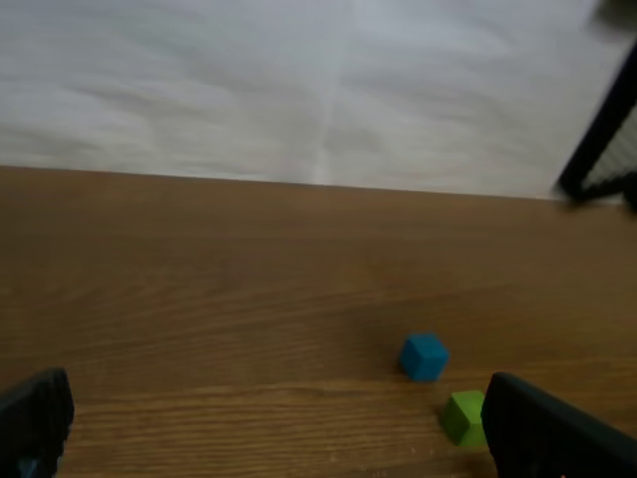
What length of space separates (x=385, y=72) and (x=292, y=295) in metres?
0.376

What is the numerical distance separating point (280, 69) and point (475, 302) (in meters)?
0.381

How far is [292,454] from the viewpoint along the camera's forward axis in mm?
276

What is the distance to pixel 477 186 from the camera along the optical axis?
2.604ft

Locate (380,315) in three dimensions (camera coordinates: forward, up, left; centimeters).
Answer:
(42.9, -7.4, -5.9)

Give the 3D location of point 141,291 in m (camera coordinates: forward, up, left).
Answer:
(0.378, -0.048, 0.162)

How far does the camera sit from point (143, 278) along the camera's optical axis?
39.4 cm

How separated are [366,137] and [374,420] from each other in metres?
0.459

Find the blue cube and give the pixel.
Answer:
(424, 356)

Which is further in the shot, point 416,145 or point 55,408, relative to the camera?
point 416,145

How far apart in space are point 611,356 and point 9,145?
2.393 ft

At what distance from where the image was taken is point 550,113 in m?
0.756

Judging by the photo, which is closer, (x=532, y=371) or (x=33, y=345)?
(x=33, y=345)

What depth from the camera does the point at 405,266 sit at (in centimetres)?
52.6

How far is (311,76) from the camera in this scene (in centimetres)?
59.5

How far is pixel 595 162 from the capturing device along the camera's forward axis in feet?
0.706

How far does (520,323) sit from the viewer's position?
1.556ft

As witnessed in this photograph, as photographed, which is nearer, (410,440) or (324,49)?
(410,440)
